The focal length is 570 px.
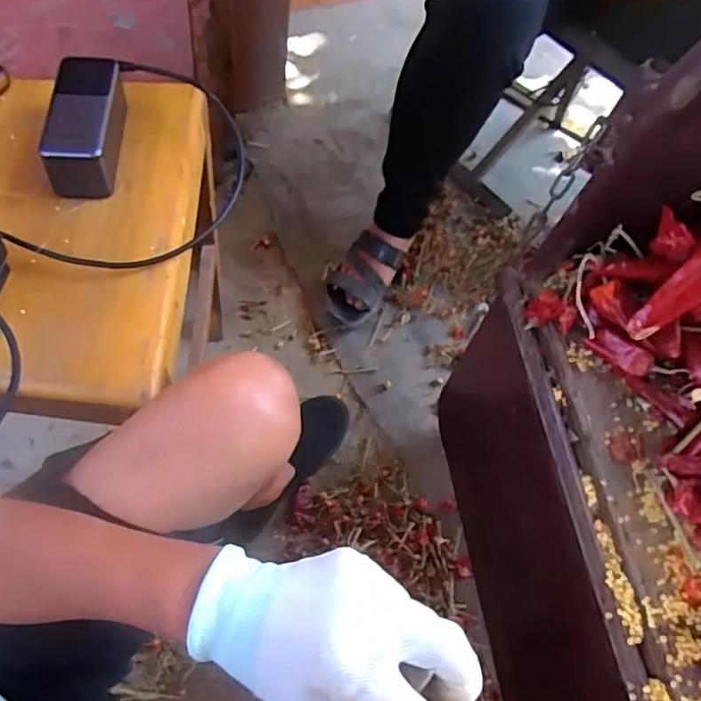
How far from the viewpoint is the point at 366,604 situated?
268 millimetres

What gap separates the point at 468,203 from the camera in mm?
1094

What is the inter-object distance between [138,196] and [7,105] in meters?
0.17

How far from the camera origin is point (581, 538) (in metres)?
0.40

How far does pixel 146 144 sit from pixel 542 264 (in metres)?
0.37

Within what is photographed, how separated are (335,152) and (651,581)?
920mm

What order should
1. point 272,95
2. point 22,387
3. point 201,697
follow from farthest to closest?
point 272,95, point 201,697, point 22,387

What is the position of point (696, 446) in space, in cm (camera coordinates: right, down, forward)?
(23.0, 6.8, 41.1)

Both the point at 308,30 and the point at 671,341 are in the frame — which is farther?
the point at 308,30

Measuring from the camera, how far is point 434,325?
95.0 cm

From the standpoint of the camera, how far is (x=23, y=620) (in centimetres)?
31.9

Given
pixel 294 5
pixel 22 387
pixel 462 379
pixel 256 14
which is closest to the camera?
pixel 22 387

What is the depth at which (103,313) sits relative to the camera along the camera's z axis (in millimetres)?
443

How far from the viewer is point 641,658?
359 mm

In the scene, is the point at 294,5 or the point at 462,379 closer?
the point at 462,379

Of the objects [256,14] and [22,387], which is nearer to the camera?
[22,387]

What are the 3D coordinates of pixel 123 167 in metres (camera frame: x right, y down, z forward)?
(-0.214, -0.168, 0.532)

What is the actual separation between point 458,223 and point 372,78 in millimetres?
330

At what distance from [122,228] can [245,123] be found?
67.5 cm

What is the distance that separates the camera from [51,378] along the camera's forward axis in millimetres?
415

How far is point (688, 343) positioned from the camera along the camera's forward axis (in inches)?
17.77

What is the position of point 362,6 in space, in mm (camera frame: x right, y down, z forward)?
(13, -713, 1312)

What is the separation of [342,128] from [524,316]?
0.77 m
